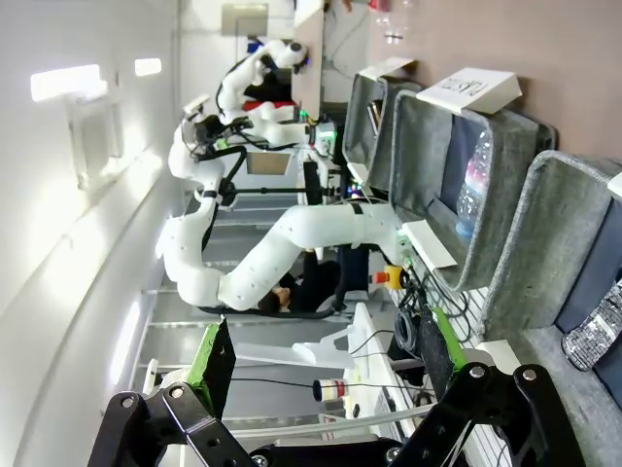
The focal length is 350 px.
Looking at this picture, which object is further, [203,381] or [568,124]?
[568,124]

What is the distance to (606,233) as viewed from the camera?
0.232 meters

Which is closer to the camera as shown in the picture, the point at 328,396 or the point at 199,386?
the point at 199,386

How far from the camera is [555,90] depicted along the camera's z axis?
30.3 centimetres

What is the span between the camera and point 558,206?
25.6 cm

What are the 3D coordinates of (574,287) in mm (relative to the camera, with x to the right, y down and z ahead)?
(265, 43, 275)

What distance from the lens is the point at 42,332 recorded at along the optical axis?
185.7cm

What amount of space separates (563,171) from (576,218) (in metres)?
0.051

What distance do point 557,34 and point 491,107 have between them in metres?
0.129

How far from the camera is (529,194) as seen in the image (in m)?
0.248

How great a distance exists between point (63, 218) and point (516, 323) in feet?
9.306

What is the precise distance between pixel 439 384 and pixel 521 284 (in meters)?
0.243

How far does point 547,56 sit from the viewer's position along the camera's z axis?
29.5cm

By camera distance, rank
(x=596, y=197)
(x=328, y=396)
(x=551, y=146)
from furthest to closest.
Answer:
1. (x=328, y=396)
2. (x=551, y=146)
3. (x=596, y=197)

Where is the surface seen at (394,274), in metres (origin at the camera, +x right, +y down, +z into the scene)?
(0.215, 0.075, 0.836)

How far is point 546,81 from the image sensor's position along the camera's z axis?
12.29 inches

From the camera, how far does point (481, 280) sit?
366 millimetres

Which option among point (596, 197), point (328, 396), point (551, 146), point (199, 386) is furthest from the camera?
point (328, 396)

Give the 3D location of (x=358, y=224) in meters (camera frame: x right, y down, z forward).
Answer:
(0.130, -0.048, 0.860)

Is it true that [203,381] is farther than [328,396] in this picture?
No

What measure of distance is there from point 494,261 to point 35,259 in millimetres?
2526

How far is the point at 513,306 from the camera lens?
30.5 centimetres

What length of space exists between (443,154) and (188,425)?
0.556m
